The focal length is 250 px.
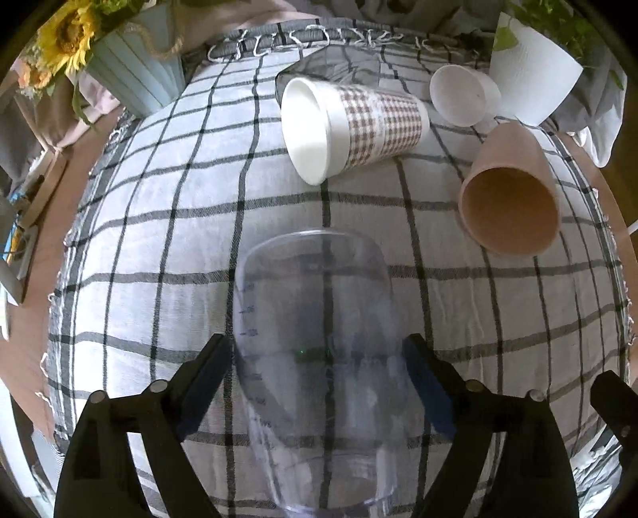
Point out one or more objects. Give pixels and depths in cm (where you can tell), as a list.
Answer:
- clear cup (315, 339)
- checked cloth (160, 239): 16.3 cm

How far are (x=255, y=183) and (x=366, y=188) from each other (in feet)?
0.272

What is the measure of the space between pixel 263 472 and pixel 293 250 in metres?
0.141

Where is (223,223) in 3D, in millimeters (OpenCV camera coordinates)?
(-66, -34, 164)

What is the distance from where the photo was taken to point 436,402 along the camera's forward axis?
2.78 inches

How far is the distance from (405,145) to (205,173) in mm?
161

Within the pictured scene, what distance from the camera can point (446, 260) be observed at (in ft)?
0.478

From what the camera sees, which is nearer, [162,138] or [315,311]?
[315,311]

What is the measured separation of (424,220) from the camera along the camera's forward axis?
6.14 inches

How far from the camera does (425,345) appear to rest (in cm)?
9.9

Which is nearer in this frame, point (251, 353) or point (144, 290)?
point (251, 353)

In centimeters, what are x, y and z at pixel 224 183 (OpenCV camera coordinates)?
(-7.3, -6.9, 17.6)

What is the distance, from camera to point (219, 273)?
5.95 inches

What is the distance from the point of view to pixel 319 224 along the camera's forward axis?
0.521 ft

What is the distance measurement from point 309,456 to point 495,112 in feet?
1.099

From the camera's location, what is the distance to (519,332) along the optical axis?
125 millimetres

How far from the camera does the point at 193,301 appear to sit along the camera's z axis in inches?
5.74

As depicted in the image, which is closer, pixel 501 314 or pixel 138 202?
pixel 501 314
